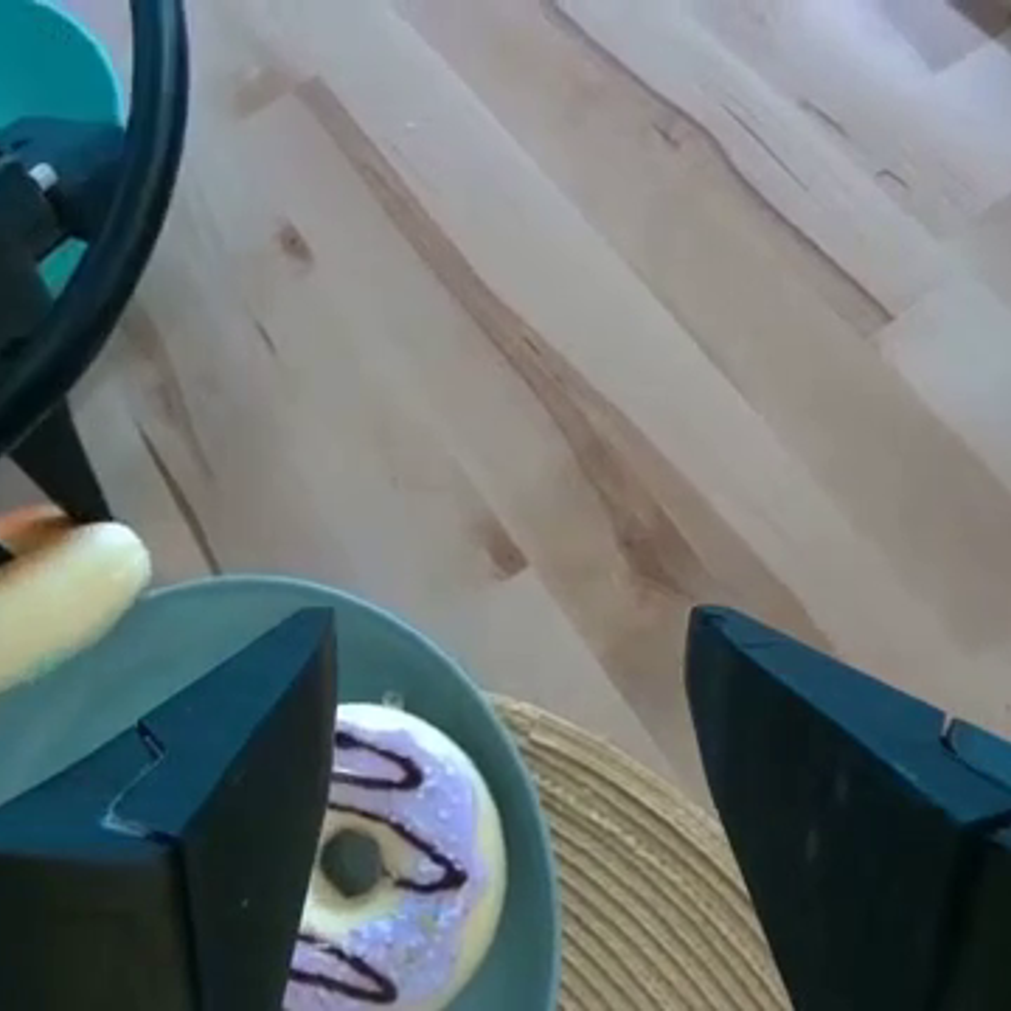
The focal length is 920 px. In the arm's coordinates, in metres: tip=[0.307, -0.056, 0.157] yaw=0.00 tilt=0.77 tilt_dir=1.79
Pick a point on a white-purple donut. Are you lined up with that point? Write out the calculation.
White-purple donut: pixel (408, 871)
Spot straight below the gripper: (601, 789)
Offset right in the picture ≈ -0.048 m
Offset up in the picture ≈ -0.022 m
Picture right, in the arm's axes = (cos(yaw), sin(yaw)) = (cos(0.00), sin(0.00)) = (1.000, 0.000)
Picture up, in the arm's axes = (-sin(yaw), cos(yaw)) = (0.000, 1.000)
Move = offset right × picture right + offset up × picture up = -0.048 × (1.000, 0.000) + (-0.022) × (0.000, 1.000) = (-0.048, -0.022) m
Target = tip + move = (0.307, -0.056) + (-0.048, -0.022) = (0.259, -0.078) m
Length of the move = √((-0.048)² + (-0.022)²) = 0.053 m
Lined up (within 0.02 m)? 0.053 ≥ 0.02, so no
